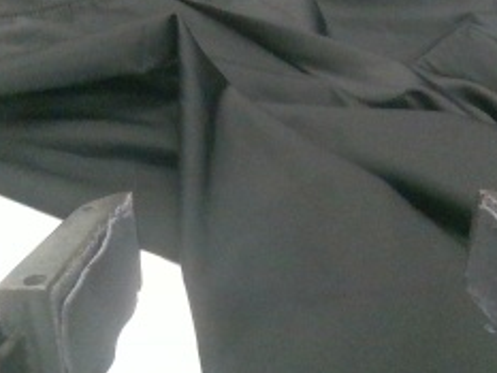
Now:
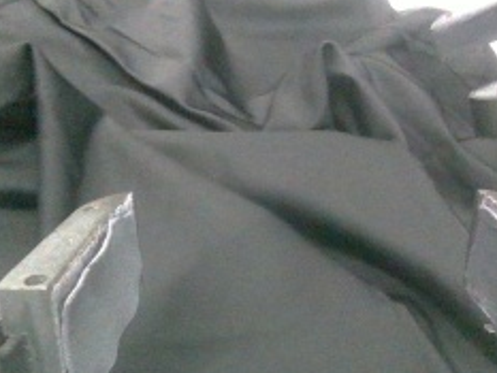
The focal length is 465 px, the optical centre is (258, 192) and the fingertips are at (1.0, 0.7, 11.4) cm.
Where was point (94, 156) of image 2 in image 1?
[223, 122]
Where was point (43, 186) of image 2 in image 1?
[184, 145]
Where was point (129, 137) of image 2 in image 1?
[253, 107]
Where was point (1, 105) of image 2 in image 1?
[144, 70]
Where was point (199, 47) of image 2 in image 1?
[306, 28]
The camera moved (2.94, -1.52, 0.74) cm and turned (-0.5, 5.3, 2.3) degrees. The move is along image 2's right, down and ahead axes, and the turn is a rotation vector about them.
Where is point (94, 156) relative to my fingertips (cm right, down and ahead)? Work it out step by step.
In image 1: (223, 122)
Lens distortion: small
With the camera's turn undone = (223, 122) rotated by (0.5, -5.3, -2.3) degrees = (176, 119)
Disparity in x = 176 - 94 = 82 px
Pixels from centre = 176 - 258 = -82 px
Depth = (focal length · move right - pixels from centre · move ahead) / disparity = (465 · 2.94 - (-82) · 0.74) / 82 = (1367.1 - (-60.68)) / 82 = 1427.78 / 82 = 17.4 cm
Right of the camera = (x - centre x) · depth / focal length = (94 - 258) · 17.4 / 465 = -6.1 cm
Down from the camera = (y - centre y) · depth / focal length = (156 - 192) · 17.4 / 465 = -1.3 cm
From the fingertips = (right, down, depth) - fingertips = (-6.1, -1.3, 17.4) - (1.0, 0.7, 11.4) = (-7.1, -2.0, 6.0) cm
Between the fingers? no
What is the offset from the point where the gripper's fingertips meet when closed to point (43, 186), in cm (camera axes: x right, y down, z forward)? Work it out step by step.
In image 1: (184, 145)
Lens distortion: small
With the camera's turn undone = (184, 145) rotated by (0.5, -5.3, -2.3) degrees = (137, 144)
Disparity in x = 137 - 43 = 94 px
Pixels from centre = 137 - 258 = -121 px
Depth = (focal length · move right - pixels from centre · move ahead) / disparity = (465 · 2.94 - (-121) · 0.74) / 94 = (1367.1 - (-89.54)) / 94 = 1456.64 / 94 = 15.5 cm
Right of the camera = (x - centre x) · depth / focal length = (43 - 258) · 15.5 / 465 = -7.2 cm
Down from the camera = (y - centre y) · depth / focal length = (186 - 192) · 15.5 / 465 = -0.2 cm
From the fingertips = (right, down, depth) - fingertips = (-7.2, -0.2, 15.5) - (1.0, 0.7, 11.4) = (-8.2, -0.9, 4.1) cm
Between the fingers? no
